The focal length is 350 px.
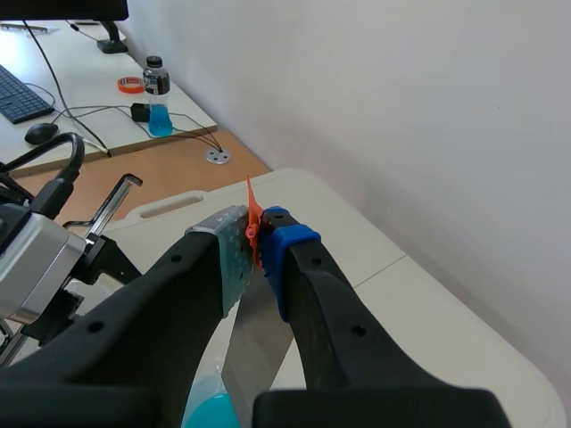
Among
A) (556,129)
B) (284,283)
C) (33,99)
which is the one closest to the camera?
(284,283)

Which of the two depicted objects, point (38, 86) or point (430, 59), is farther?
point (38, 86)

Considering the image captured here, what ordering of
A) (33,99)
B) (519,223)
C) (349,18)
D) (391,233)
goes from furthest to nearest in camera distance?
(33,99)
(391,233)
(349,18)
(519,223)

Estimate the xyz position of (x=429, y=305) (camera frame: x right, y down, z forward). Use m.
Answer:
(0.195, 0.132, 0.490)

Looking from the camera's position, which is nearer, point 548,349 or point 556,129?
point 556,129

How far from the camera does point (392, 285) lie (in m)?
0.505

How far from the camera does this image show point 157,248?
486mm

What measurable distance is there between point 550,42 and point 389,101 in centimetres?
25.4

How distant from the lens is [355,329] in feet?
0.220

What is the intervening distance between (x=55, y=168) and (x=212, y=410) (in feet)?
2.702

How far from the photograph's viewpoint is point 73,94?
1121 mm

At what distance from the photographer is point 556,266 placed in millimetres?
513

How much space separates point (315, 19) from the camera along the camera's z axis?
0.706m

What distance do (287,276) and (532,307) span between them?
619mm

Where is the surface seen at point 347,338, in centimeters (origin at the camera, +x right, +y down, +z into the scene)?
(1.0, 2.3, 6.4)

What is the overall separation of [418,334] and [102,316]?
0.460m

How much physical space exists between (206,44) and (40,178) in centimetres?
59.8

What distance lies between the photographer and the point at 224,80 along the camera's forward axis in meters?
1.053

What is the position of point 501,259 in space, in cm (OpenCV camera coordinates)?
(35.0, 7.9, 57.4)

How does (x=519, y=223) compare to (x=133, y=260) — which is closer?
(x=133, y=260)

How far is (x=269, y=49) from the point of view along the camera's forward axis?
847 millimetres

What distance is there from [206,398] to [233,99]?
2.873 feet

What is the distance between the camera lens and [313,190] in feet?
2.083
